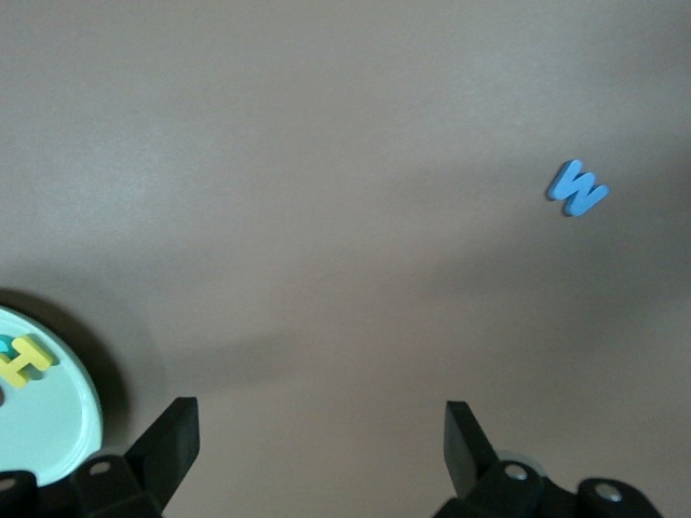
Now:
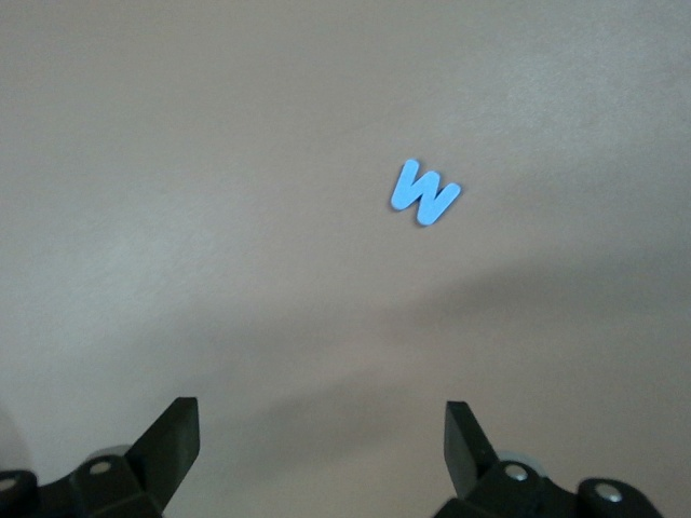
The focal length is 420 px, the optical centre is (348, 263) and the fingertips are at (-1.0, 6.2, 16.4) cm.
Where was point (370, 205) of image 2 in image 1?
[532, 192]
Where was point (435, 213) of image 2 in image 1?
[584, 207]
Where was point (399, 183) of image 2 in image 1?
[562, 178]
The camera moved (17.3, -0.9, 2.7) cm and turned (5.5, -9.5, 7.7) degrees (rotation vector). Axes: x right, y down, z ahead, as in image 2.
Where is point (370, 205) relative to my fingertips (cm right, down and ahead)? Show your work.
In image 1: (532, 192)
Lens distortion: small
Corrected for the turn = (532, 192) rotated by (-5.5, 9.5, -7.7) degrees = (609, 198)
Shift in x = 609 - 370 = 239 px
Pixels from centre = 609 - 348 = 261 px
Depth = (focal length × move right - pixels from centre × move ahead) / shift = (420 × 17.3 - 261 × 2.7) / 239 = (7266 - 704.7) / 239 = 6561.3 / 239 = 27.5 cm
Right of the camera = (x - centre x) × depth / focal length = (370 - 348) × 27.5 / 420 = 1.4 cm
Down from the camera = (y - centre y) × depth / focal length = (205 - 263) × 27.5 / 420 = -3.8 cm
From the fingertips = (right, down, depth) - fingertips = (1.4, -3.8, 27.5) - (-1.0, 6.2, 16.4) = (2.4, -10.0, 11.1) cm
Between the fingers? no
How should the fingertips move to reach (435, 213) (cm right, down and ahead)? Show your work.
In image 1: (584, 207)
Lens distortion: small
Corrected for the turn = (584, 207) rotated by (-5.5, 9.5, -7.7) degrees = (674, 204)
Shift in x = 674 - 435 = 239 px
Pixels from centre = 674 - 348 = 326 px
Depth = (focal length × move right - pixels from centre × move ahead) / shift = (420 × 17.3 - 326 × 2.7) / 239 = (7266 - 880.2) / 239 = 6385.8 / 239 = 26.7 cm
Right of the camera = (x - centre x) × depth / focal length = (435 - 348) × 26.7 / 420 = 5.5 cm
Down from the camera = (y - centre y) × depth / focal length = (213 - 263) × 26.7 / 420 = -3.2 cm
From the fingertips = (right, down, depth) - fingertips = (5.5, -3.2, 26.7) - (-1.0, 6.2, 16.4) = (6.5, -9.4, 10.3) cm
Between the fingers? no
